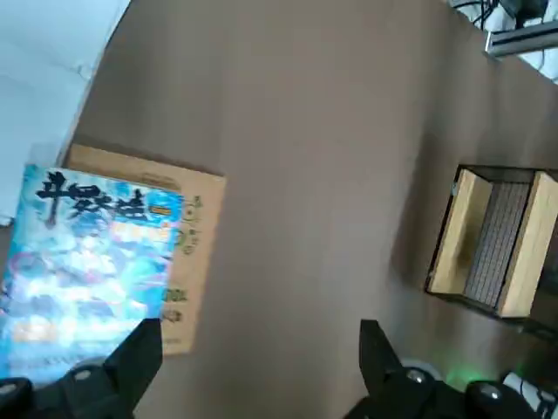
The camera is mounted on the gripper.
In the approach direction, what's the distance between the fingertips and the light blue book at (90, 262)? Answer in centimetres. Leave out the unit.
17.8
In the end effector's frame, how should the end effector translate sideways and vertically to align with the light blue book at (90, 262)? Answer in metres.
left 0.187; down 0.021
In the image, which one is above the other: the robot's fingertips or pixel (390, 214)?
pixel (390, 214)
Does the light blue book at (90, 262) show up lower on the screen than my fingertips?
no
